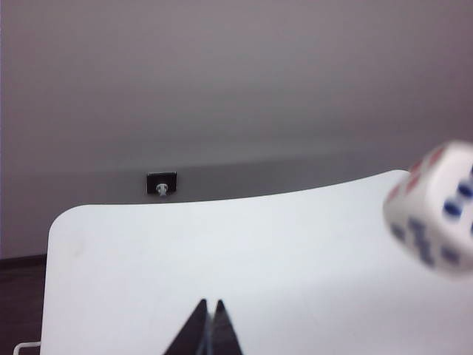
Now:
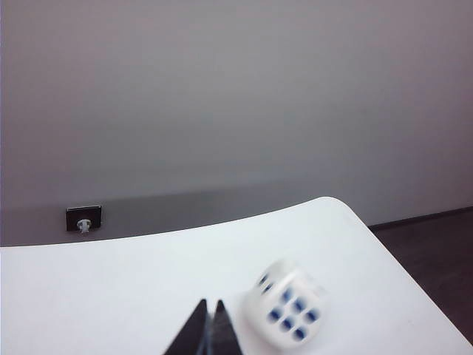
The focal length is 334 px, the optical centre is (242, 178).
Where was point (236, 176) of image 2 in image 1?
[304, 146]
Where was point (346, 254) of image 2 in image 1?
hidden
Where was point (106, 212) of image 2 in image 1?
[180, 178]
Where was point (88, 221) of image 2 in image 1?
[165, 185]
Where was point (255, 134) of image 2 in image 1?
[325, 103]
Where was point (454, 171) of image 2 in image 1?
out of view
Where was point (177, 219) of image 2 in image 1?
[245, 186]
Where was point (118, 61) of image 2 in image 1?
[192, 33]
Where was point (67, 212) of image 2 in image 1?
[148, 176]
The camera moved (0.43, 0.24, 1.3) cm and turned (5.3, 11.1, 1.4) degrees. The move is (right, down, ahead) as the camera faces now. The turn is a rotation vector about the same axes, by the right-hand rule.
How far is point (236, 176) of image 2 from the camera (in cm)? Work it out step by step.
Match in image 1: (304, 146)
Lens distortion: small
Corrected for the turn = (304, 146) rotated by (-5.3, -11.1, -1.4) degrees = (238, 177)
Disparity in x = 238 - 236 = 2 px, too small to triangulate
Depth ≈ 108.0 cm
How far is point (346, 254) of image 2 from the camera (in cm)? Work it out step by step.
Match in image 1: hidden, so can't triangulate
Depth ≈ 65.9 cm
